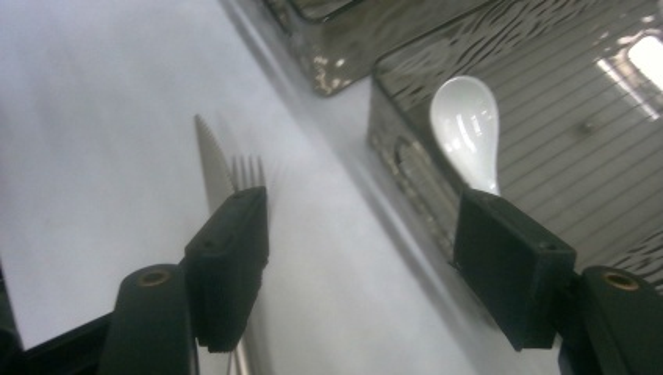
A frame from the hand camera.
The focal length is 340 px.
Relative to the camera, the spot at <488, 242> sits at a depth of 82 mm.
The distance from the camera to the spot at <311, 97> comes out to 247 mm.
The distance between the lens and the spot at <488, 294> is 82 mm.
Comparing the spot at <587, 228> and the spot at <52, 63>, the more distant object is the spot at <52, 63>.
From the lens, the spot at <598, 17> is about 251 mm away.
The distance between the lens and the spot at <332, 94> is 246 mm.
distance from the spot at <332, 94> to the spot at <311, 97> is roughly 15 mm
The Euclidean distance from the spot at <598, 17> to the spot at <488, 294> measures 278 mm.
